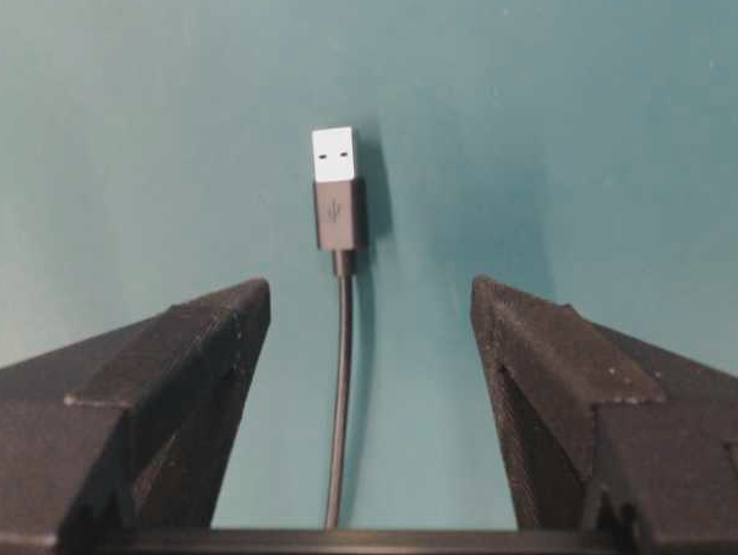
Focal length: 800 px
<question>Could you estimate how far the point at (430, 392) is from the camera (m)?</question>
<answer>0.201 m.</answer>
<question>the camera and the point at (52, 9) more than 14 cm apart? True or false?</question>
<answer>True.</answer>
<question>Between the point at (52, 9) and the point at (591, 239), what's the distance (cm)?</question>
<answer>15.3 cm.</answer>
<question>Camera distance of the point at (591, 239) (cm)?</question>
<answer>18.9 cm.</answer>
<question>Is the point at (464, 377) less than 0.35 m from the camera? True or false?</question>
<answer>True.</answer>
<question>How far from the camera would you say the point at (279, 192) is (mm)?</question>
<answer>205 mm.</answer>
